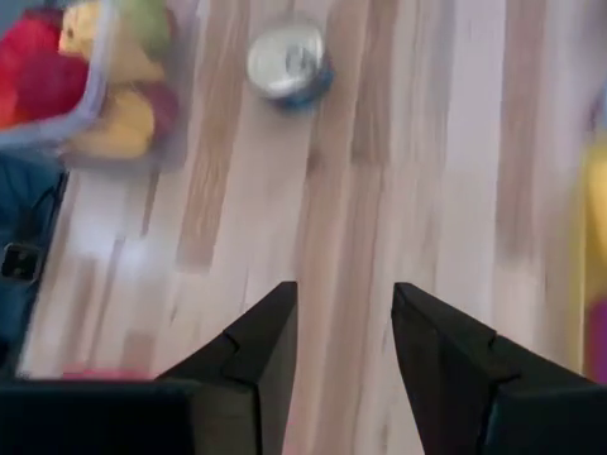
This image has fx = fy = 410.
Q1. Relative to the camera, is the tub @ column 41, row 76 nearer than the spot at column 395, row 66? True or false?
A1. True.

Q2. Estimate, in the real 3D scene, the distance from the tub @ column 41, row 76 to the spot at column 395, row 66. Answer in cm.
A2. 31.2 centimeters.

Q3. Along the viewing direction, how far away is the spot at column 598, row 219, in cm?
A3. 24.7 centimeters.

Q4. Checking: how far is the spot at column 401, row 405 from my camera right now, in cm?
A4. 33.2 centimeters.

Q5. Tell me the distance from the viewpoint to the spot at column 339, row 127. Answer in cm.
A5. 40.9 centimeters.

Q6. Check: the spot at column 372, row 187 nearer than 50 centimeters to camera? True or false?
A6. True.

